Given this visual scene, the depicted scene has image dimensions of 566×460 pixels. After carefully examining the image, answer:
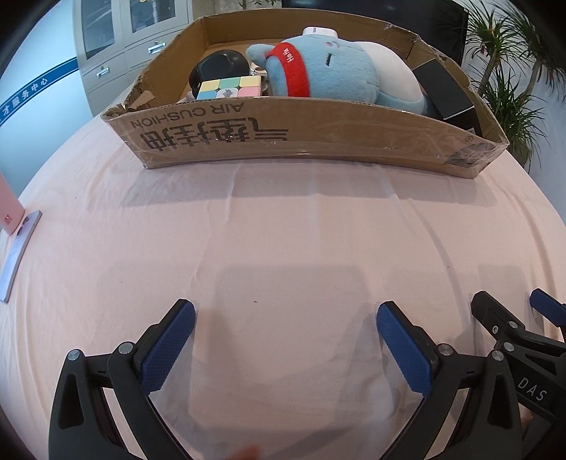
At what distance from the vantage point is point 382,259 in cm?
10.6

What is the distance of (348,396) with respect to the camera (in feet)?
0.222

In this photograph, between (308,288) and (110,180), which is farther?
(110,180)

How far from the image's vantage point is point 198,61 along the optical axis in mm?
223

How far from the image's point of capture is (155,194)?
0.455 feet

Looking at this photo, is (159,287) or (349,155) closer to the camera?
(159,287)

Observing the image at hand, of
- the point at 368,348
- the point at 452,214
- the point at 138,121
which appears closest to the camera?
the point at 368,348

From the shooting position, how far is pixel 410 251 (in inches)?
4.33

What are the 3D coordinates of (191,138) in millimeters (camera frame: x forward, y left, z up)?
(129, 64, 69)

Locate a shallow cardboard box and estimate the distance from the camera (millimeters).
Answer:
(311,138), 133 millimeters

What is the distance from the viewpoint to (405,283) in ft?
0.320

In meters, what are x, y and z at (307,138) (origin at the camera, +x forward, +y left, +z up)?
(0.134, -0.016, 0.067)

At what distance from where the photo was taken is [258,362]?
0.077 meters

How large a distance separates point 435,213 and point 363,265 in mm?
79

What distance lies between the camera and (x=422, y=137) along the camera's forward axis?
119 mm

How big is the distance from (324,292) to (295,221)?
4.4 centimetres

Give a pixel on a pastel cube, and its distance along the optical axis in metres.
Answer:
(230, 91), 0.131 metres

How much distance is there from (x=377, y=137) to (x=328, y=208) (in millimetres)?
63

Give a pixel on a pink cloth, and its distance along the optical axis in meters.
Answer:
(283, 230), 0.118 meters

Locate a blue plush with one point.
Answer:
(336, 74)

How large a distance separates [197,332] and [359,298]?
74mm
